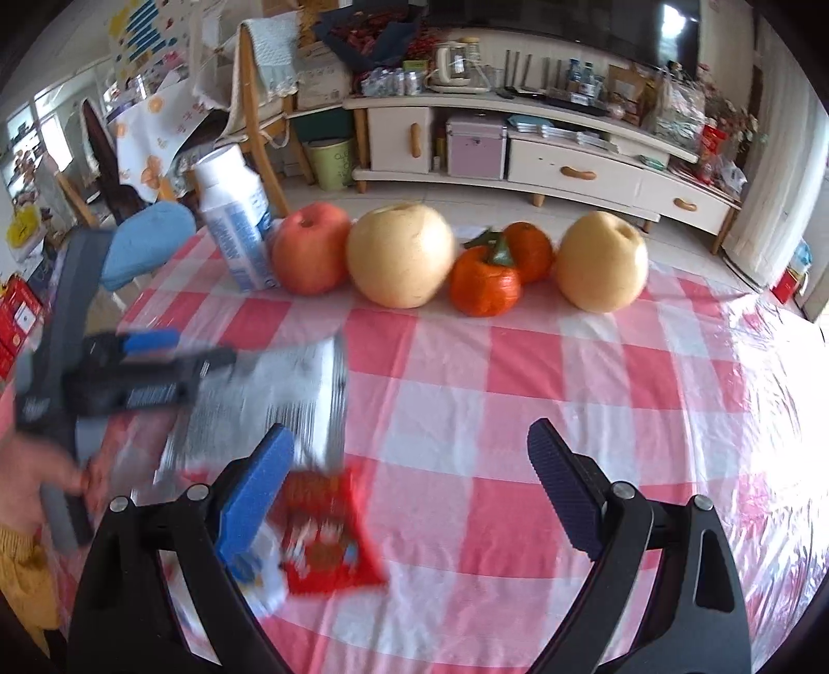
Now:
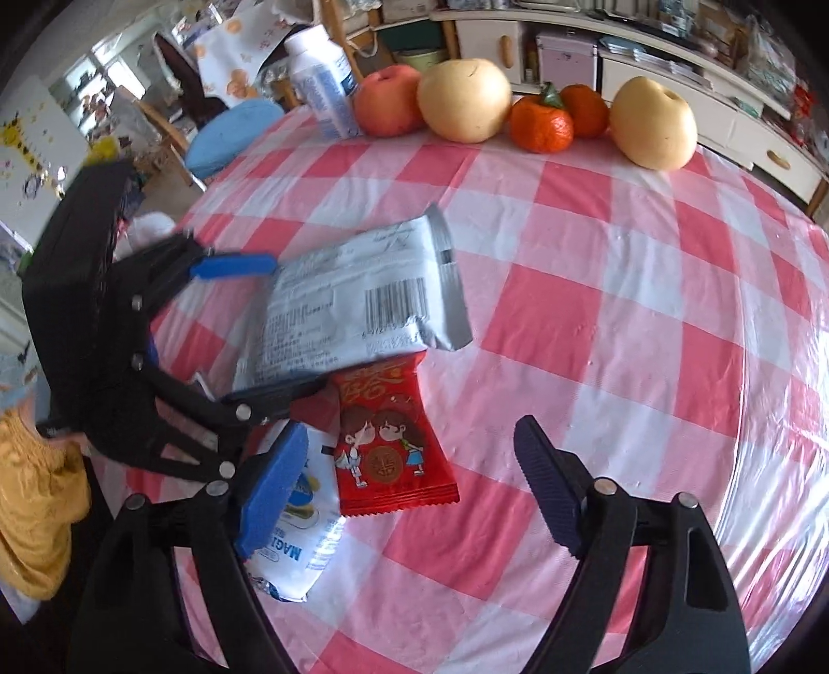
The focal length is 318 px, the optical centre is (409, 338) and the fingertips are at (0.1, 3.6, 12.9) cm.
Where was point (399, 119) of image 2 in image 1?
[324, 276]
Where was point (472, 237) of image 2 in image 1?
[427, 450]
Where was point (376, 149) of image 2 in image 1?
[298, 311]
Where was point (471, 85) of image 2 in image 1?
[413, 248]
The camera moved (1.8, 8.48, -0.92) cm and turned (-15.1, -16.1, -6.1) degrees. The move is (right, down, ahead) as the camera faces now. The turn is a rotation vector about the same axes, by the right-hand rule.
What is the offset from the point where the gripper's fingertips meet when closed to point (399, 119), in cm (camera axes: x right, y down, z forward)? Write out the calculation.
Same point in image 1: (324, 276)
Lens distortion: too large to triangulate
Depth: about 24.0 cm
Right of the camera: about -0.9 cm
Down from the camera: about -19.9 cm
From the fingertips = (right, down, depth) - fingertips = (-0.9, -19.9, 24.0) - (0.1, 3.6, 12.9) = (-1.0, -23.5, 11.1) cm
Between the fingers? no
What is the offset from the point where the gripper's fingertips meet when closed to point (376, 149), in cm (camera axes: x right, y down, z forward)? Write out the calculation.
Same point in image 1: (298, 311)
Lens distortion: too large to triangulate
Depth: about 26.5 cm
Right of the camera: about -3.1 cm
Down from the camera: about -18.1 cm
From the fingertips = (right, down, depth) - fingertips = (-3.1, -18.1, 26.5) - (0.1, 3.6, 12.9) = (-3.2, -21.7, 13.6) cm
Between the fingers? no
